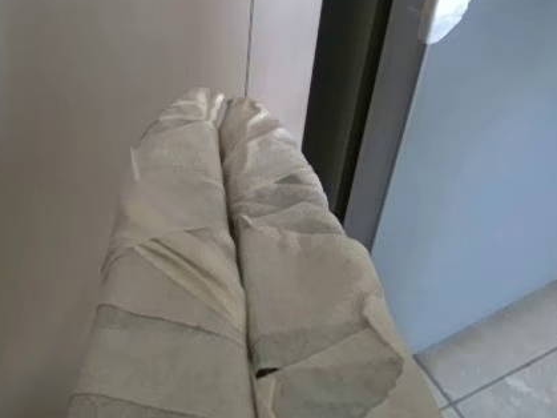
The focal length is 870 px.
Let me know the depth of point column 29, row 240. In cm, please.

65.3 centimetres.

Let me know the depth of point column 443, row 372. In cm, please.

114.7 centimetres.

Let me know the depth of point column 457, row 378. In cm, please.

114.8 centimetres.

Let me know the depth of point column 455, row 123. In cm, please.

75.6 centimetres.

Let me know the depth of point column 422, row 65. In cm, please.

66.5 centimetres.

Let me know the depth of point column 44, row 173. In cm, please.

60.9 centimetres.

